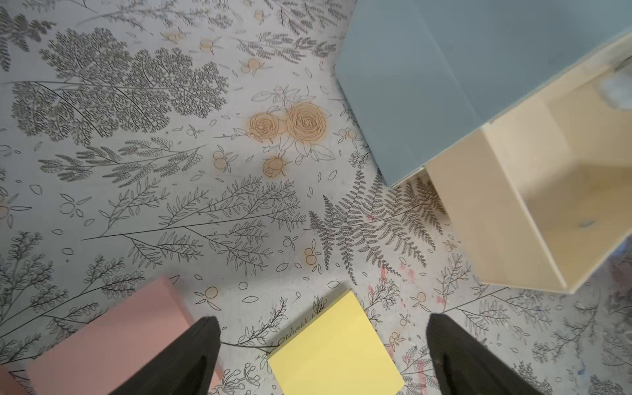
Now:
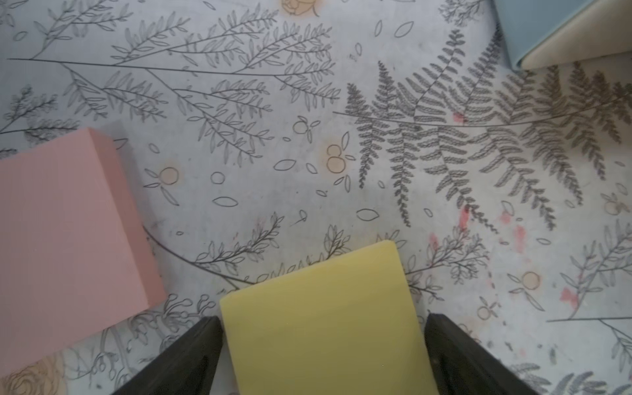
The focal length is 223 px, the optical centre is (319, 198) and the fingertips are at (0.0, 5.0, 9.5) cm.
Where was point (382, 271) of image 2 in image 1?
[353, 313]
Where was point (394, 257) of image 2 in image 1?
[357, 304]
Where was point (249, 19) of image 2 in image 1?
[245, 184]
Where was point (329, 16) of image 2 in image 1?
[292, 175]
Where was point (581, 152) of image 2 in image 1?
[429, 222]
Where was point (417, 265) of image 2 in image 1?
[365, 305]
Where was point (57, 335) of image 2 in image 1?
out of view
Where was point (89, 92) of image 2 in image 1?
[147, 250]
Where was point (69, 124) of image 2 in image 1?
[136, 275]
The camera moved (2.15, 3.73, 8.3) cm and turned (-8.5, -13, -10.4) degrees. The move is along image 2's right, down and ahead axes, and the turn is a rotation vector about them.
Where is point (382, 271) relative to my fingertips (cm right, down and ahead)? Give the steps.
Match in image 1: (353, 313)
Lens distortion: small, but non-square pixels can throw off triangulation
Depth by eye ~ 9.3 cm
Right of the camera ~ 2.6 cm
Down from the camera ~ 2.8 cm
From the fingertips = (right, down, depth) - fingertips = (2.6, 2.8, 9.3) - (0.0, 5.0, 9.5) = (2.6, -2.2, -0.2) cm
If I closed now, would that point be between the fingertips? no
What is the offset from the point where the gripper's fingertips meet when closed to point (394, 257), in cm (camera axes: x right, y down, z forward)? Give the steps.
Match in image 1: (357, 304)
Lens distortion: small, but non-square pixels can throw off triangulation
Depth by eye ~ 9.5 cm
Right of the camera = (x - centre x) * depth / focal length = (394 - 319) * 9.5 / 223 = 3.2 cm
Down from the camera = (y - centre y) * depth / focal length = (257 - 198) * 9.5 / 223 = 2.5 cm
From the fingertips = (right, down, depth) - fingertips = (3.2, 2.5, 9.5) - (0.0, 5.0, 9.5) = (3.2, -2.5, 0.0) cm
If I closed now, would that point be between the fingertips? no
